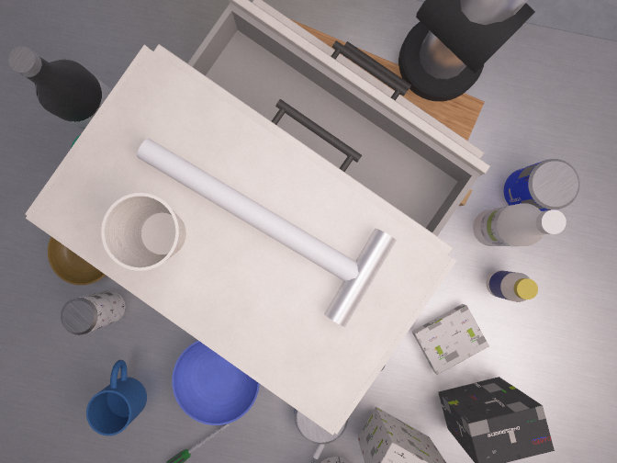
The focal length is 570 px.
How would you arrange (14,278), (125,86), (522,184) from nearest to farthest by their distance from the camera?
1. (125,86)
2. (522,184)
3. (14,278)

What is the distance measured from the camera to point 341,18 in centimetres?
94.5

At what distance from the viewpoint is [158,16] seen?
3.091ft

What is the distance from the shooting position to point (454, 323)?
90.8cm

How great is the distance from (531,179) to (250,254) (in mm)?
444

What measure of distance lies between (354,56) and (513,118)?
1.044 ft

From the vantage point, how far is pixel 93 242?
0.638 metres

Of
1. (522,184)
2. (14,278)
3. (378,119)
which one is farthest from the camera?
(14,278)

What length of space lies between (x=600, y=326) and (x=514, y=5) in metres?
0.548

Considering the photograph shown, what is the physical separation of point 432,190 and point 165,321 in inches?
18.63

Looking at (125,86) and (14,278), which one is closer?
(125,86)

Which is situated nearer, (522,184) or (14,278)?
(522,184)

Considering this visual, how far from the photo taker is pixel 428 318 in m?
0.935

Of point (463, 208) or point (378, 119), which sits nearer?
point (378, 119)

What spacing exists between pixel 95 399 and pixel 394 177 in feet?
1.833

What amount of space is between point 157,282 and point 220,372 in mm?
335

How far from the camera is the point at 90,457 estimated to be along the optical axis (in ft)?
3.026

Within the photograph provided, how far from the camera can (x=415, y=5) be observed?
947mm

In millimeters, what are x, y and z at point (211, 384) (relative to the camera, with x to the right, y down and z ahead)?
(-157, 248, 924)

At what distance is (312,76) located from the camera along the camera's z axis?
0.812 m

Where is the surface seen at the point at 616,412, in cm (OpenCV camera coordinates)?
(49.7, 29.3, 93.4)

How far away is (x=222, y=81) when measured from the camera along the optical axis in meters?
0.834

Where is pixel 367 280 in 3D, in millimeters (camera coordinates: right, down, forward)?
(64, 53, 617)
